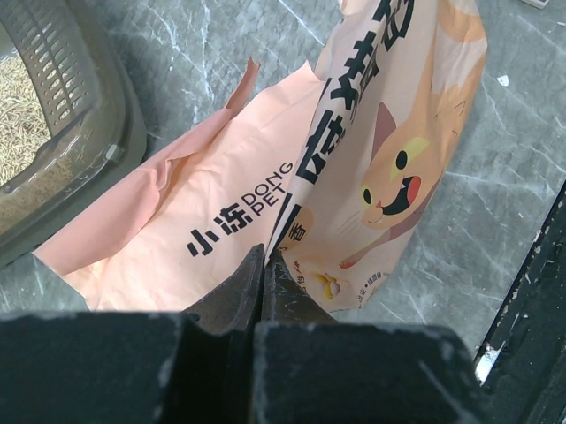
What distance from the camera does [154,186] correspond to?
0.560 ft

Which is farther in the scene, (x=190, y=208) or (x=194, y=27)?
(x=194, y=27)

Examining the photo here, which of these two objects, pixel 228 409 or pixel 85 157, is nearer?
pixel 228 409

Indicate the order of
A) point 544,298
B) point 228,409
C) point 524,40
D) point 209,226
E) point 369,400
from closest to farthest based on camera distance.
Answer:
point 369,400 < point 228,409 < point 209,226 < point 544,298 < point 524,40

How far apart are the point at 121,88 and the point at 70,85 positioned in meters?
0.04

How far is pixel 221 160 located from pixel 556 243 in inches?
10.01

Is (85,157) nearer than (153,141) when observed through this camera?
Yes

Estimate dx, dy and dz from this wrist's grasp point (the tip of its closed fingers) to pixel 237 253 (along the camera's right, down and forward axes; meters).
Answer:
(-0.015, 0.001, 0.012)

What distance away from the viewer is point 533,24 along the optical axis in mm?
283

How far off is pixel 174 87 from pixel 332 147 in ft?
0.92

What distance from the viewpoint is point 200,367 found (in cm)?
4.4

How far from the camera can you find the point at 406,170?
0.18 meters

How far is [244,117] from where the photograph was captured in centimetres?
18.9

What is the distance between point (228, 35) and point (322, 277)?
27.9cm

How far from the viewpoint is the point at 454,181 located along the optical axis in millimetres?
279

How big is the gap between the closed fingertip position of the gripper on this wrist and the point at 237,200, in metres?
0.04

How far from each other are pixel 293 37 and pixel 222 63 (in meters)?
0.07

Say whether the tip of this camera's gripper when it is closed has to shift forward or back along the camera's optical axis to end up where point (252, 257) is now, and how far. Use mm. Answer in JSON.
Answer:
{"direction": "back", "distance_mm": 22}

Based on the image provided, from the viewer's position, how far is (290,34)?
32.9cm

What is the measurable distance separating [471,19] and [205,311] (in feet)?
0.62

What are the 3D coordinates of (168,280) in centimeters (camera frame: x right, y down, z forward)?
(-5.2, 3.0, 15.7)

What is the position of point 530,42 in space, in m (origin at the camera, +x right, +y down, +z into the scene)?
(0.204, -0.141, 0.282)

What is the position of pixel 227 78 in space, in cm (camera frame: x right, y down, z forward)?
(-5.3, -13.3, 33.6)

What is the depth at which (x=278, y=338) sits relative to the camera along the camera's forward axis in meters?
0.03

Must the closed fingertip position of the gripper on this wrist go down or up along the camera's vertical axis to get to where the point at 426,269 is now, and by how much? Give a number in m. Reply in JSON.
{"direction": "down", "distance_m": 0.027}

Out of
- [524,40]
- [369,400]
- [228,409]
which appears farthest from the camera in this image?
[524,40]

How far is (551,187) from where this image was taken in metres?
0.26
